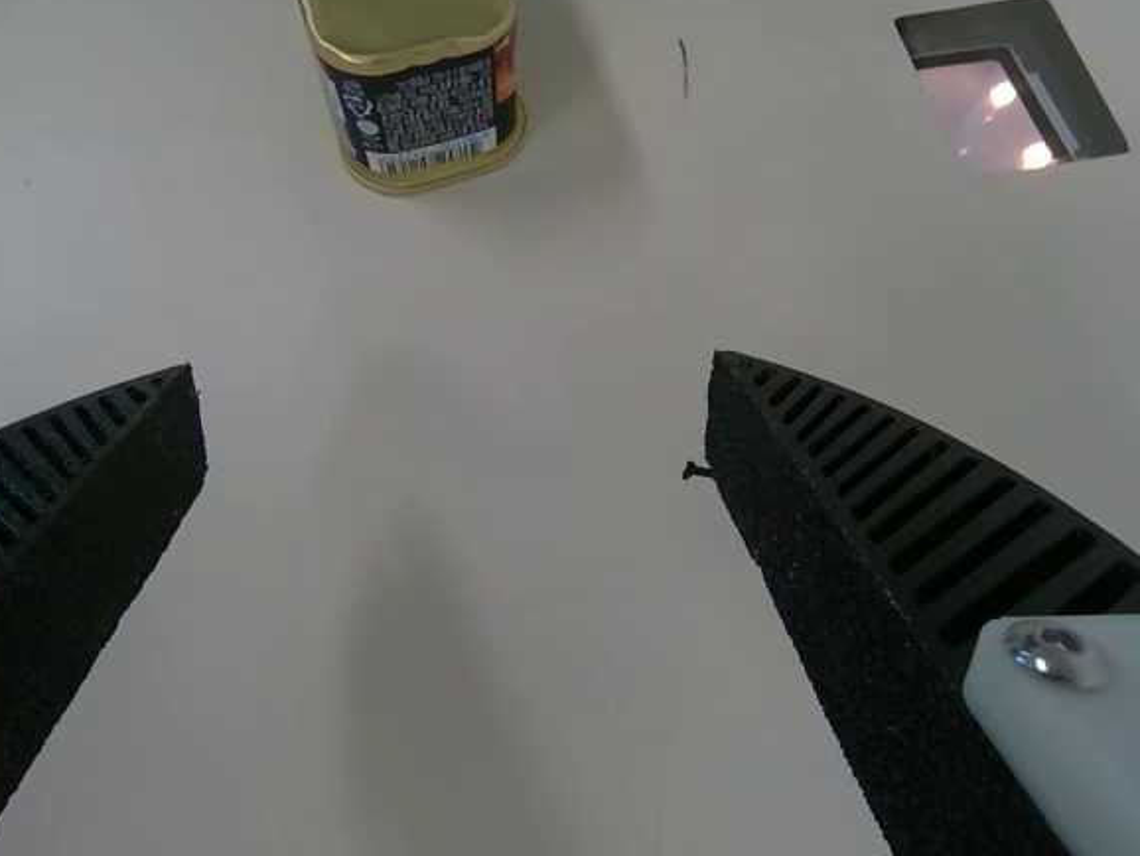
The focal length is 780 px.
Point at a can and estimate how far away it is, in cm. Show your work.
Location: (411, 28)
Opposite edges: (318, 59), (514, 6)
Span in the image = sqrt((514 - 318)**2 + (59 - 6)**2) = 203 px
Physical span ~ 5.0 cm
Depth = focal length * physical span / span in the image = 780 * 5.0 / 203 = 19.2 cm
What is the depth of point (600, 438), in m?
0.21
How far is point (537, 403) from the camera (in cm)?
21.0
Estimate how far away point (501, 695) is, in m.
0.18
